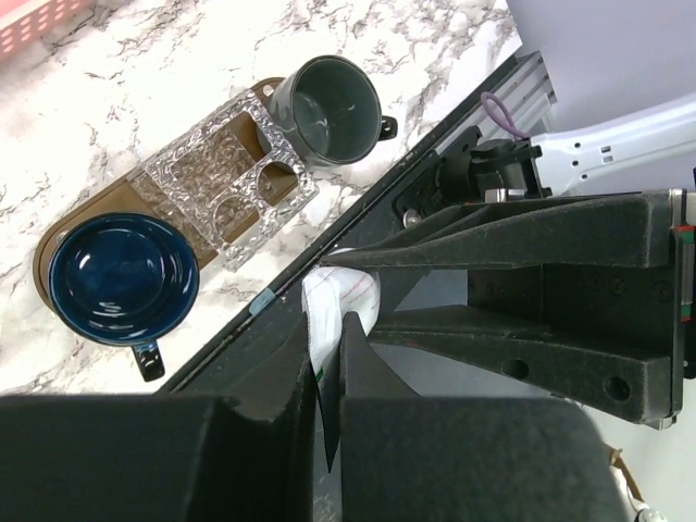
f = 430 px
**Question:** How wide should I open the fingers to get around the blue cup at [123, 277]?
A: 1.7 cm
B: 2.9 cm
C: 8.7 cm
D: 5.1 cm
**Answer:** C: 8.7 cm

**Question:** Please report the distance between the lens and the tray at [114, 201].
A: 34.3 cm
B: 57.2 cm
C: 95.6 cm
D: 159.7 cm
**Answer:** A: 34.3 cm

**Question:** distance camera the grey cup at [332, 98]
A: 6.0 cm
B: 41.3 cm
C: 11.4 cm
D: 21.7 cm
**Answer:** B: 41.3 cm

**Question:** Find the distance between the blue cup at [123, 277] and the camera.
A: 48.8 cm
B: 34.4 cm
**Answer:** B: 34.4 cm

